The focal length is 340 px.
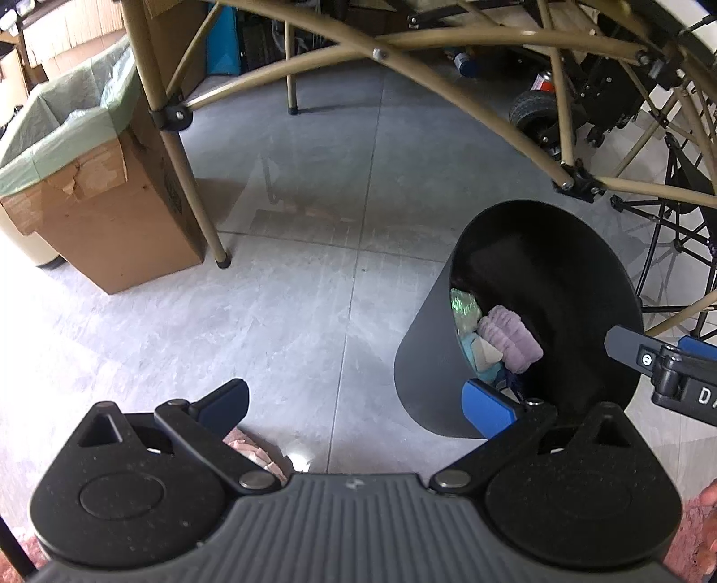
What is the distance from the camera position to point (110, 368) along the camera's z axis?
439 mm

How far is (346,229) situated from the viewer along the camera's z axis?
568 millimetres

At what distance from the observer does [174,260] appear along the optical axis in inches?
18.99

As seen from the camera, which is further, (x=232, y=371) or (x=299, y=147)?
(x=299, y=147)

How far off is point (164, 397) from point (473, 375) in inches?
17.54

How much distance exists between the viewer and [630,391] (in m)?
0.212

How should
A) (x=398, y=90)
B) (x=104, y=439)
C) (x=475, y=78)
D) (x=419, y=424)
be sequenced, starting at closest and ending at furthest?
1. (x=104, y=439)
2. (x=419, y=424)
3. (x=398, y=90)
4. (x=475, y=78)

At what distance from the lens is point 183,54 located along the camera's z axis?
58.8 cm

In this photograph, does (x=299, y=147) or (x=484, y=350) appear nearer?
(x=484, y=350)

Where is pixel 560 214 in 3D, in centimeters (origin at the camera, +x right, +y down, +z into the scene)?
(20.1, -8.4, 27.9)

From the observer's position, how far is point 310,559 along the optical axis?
3.9 cm

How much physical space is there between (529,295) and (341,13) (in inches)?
24.77

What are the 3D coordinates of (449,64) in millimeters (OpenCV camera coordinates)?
(297, -752, 848)

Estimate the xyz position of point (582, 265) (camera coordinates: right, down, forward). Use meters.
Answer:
(0.245, -0.037, 0.303)

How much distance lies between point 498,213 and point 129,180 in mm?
399

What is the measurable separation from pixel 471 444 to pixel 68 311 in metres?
0.747

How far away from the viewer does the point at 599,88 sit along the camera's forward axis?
46.7 cm

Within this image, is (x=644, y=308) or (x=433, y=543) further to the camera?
(x=644, y=308)

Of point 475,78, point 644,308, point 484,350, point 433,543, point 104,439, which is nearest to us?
point 433,543

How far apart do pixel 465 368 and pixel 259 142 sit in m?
0.641

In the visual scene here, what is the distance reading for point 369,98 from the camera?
728 mm

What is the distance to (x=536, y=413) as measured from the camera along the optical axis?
0.084 meters

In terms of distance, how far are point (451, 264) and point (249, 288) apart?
36.6 cm
